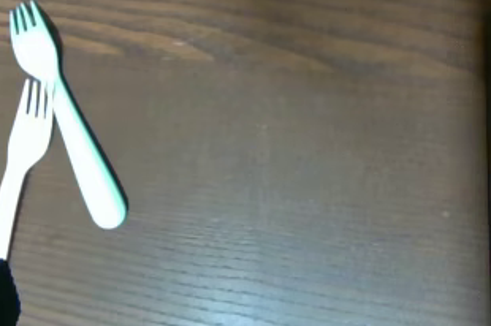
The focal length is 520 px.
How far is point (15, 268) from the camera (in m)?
0.33
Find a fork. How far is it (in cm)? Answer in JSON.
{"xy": [34, 48], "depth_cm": 33.7}
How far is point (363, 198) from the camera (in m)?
0.31
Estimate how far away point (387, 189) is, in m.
0.31
